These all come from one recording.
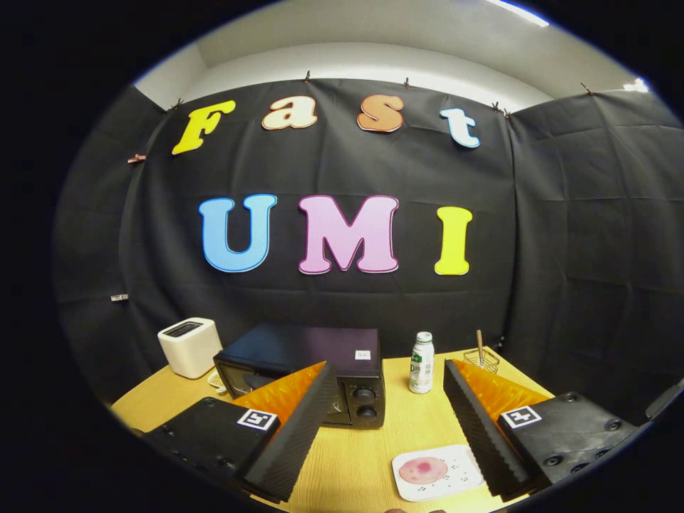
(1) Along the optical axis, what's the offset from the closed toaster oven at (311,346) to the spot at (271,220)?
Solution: My estimate is 37.8cm.
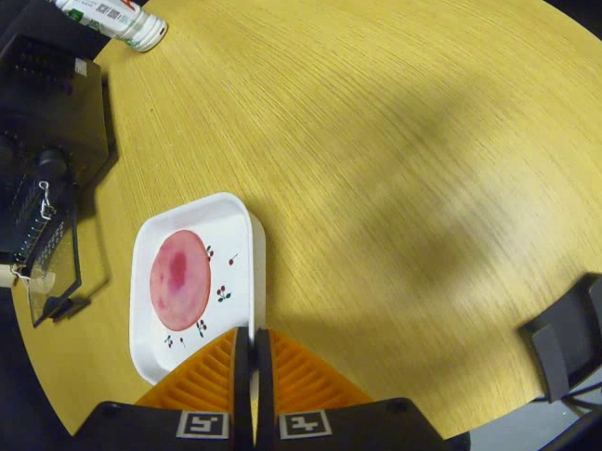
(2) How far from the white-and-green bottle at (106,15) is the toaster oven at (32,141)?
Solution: Best guess: 18.9cm.
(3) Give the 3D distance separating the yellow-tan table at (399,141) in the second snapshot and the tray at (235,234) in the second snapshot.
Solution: About 11.2cm.
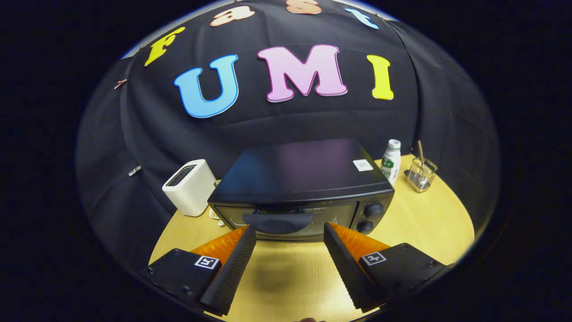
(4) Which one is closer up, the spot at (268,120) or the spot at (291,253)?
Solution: The closer one is the spot at (291,253).
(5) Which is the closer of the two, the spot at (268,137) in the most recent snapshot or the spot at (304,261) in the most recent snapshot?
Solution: Pretty sure it's the spot at (304,261) in the most recent snapshot.
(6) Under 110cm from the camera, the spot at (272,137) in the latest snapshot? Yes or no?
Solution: Yes
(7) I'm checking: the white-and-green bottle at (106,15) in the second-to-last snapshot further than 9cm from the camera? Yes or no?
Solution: Yes
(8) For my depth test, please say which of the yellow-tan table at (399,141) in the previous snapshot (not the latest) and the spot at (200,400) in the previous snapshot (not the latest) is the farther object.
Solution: That would be the yellow-tan table at (399,141) in the previous snapshot (not the latest).
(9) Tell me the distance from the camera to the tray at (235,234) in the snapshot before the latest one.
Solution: I'd estimate 17.5cm.
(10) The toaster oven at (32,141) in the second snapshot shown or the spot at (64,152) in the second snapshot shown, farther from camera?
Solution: The spot at (64,152) in the second snapshot shown is the farther one.
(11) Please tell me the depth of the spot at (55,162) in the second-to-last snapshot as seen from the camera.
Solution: It's 21.1cm away.
